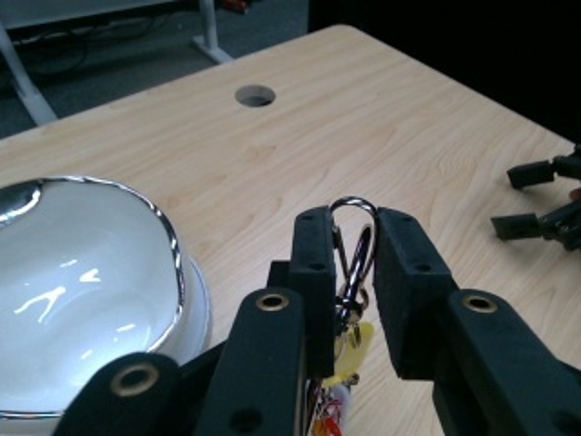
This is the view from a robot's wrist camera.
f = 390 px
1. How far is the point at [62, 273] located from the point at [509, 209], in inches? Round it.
about 15in
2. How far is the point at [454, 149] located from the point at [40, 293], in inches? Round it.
about 16in
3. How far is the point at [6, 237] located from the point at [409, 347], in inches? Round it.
about 9in
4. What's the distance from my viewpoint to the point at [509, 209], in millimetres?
about 382mm
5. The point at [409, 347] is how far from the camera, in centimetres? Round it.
about 8cm
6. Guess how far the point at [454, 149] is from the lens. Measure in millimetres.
about 437mm
